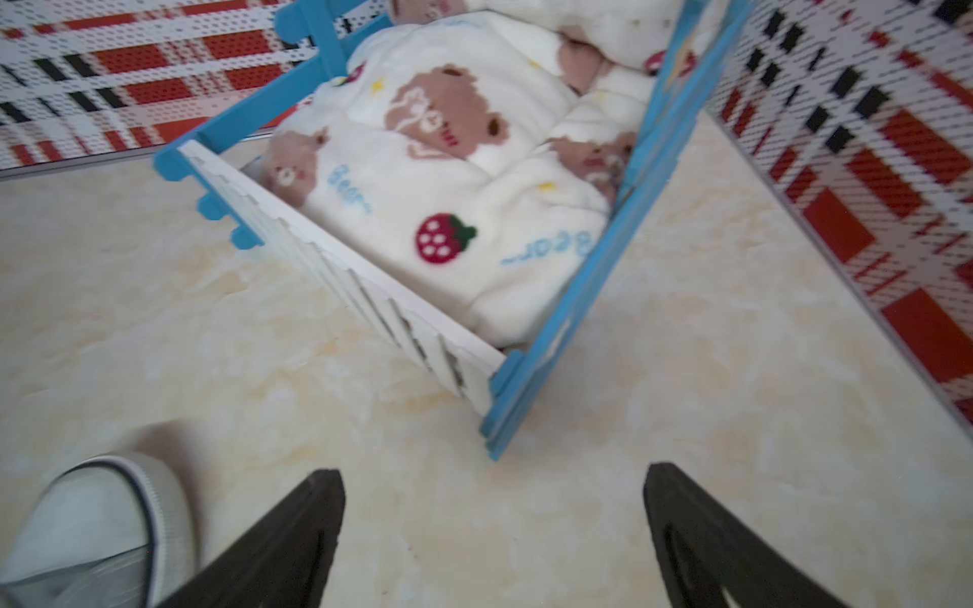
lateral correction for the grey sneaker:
Left.
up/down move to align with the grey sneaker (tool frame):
Down: 10.3 centimetres.
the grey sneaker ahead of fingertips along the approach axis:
4.2 centimetres.
